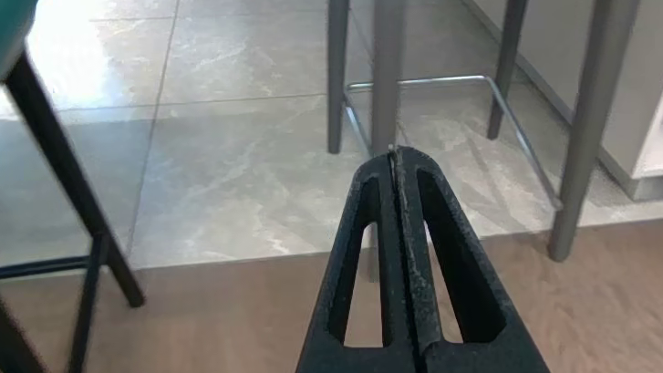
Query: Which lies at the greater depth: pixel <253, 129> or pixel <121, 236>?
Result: pixel <253, 129>
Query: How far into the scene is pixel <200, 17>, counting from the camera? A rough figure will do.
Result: ~7 ft
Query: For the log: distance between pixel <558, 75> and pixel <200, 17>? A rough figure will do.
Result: ~4 ft
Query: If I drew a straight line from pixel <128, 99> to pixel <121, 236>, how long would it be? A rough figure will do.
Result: ~2 ft
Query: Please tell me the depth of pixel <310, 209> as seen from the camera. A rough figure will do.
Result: ~4 ft
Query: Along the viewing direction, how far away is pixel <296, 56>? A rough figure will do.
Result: ~6 ft
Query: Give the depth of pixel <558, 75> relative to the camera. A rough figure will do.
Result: ~5 ft
